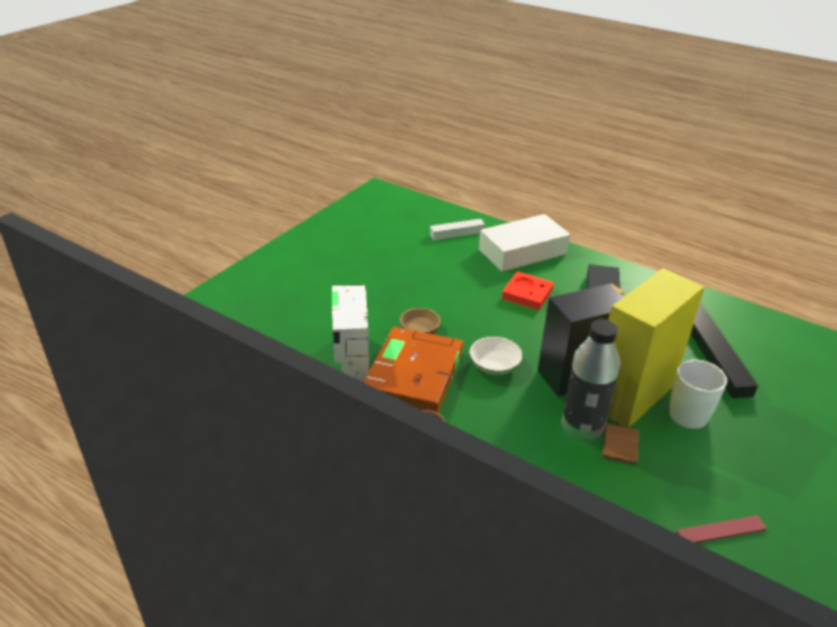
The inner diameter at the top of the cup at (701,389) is 5.5 centimetres.
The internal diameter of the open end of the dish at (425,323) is 5.4 centimetres.
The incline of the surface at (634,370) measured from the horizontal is 89°.
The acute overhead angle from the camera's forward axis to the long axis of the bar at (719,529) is 77°.
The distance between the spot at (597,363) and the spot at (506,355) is 20.4 centimetres.
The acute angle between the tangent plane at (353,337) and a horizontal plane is 90°.
